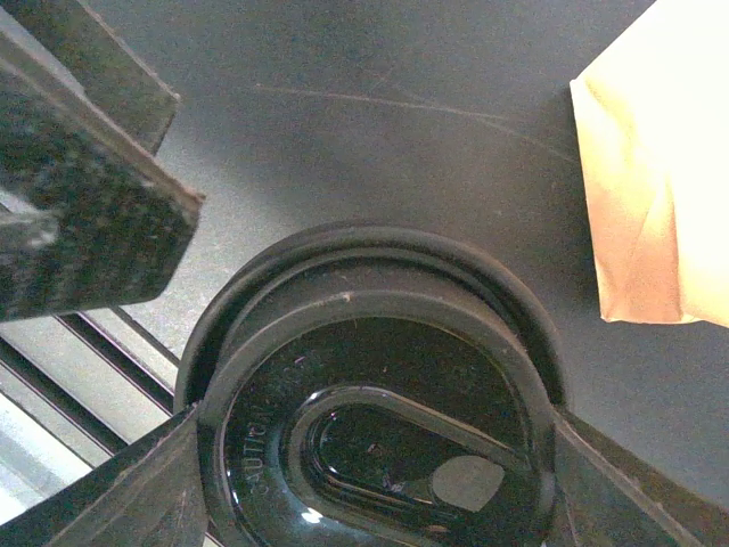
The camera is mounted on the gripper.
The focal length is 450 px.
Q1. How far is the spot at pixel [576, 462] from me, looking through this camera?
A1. about 79 mm

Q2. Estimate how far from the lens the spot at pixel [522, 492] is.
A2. about 84 mm

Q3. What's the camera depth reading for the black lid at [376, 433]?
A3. about 88 mm

